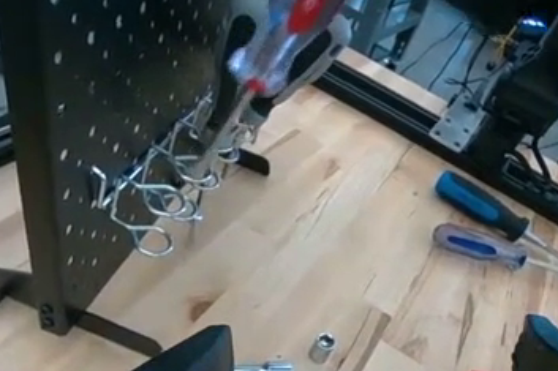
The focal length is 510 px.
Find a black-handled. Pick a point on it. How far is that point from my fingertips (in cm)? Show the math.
Where the fingertips would meet: at (370, 350), depth: about 11.0 cm
Black-handled: at (462, 193), depth: about 61.8 cm
Ahead = object depth - fingertip depth = 61.8 - 11.0 = 50.8 cm
Right of the fingertips: about 15.8 cm
Down from the fingertips: about -10.1 cm
Total distance = sqrt(ahead^2 + right^2 + down^2) = sqrt(50.8^2 + 15.8^2 + (-10.1)^2) = 54.2 cm
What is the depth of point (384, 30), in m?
2.23
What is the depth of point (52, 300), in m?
0.31
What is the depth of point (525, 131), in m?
0.67
